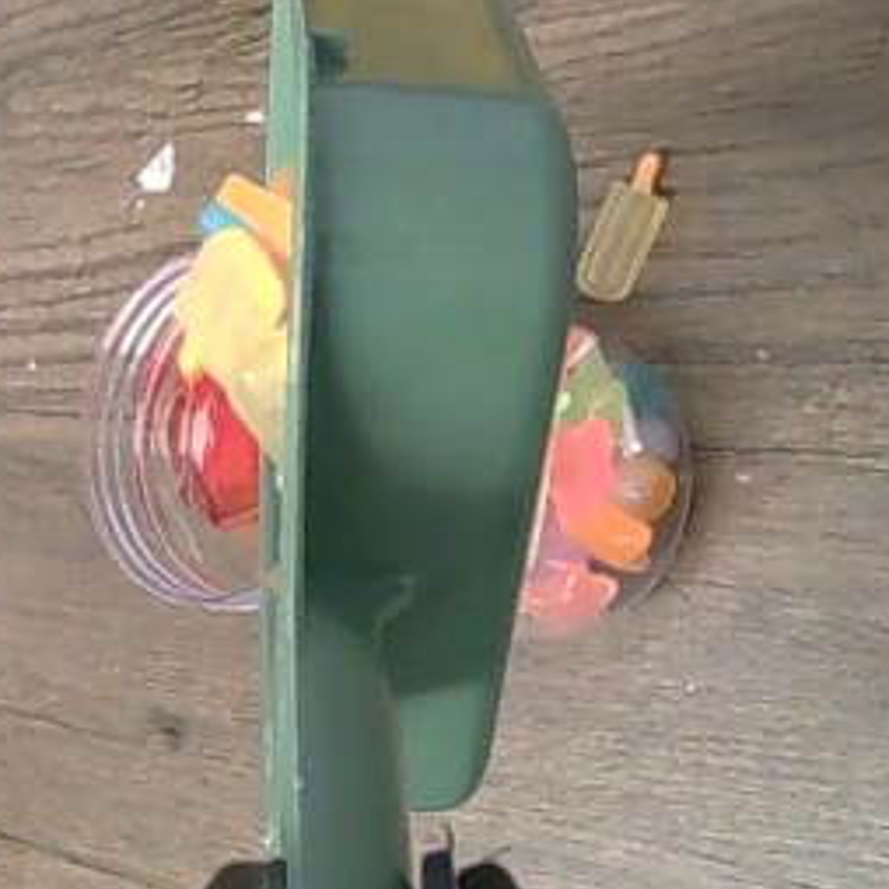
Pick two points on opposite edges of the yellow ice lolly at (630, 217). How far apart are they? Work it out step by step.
Physical size ≈ 3.8 cm
Endpoints: (598, 299), (658, 149)
Size in pixels = √((658 - 598)² + (299 - 149)²) = 162 px
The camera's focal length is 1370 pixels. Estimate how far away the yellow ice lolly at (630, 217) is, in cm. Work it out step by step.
Distance = focal length × physical size / size in pixels = 1370 × 3.8 / 162 = 32.1 cm
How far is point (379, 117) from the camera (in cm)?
10.5
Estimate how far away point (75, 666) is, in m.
0.431
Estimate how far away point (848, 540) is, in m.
0.291
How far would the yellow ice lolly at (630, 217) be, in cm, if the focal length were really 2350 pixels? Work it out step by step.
Distance = focal length × physical size / size in pixels = 2350 × 3.8 / 162 = 55.1 cm
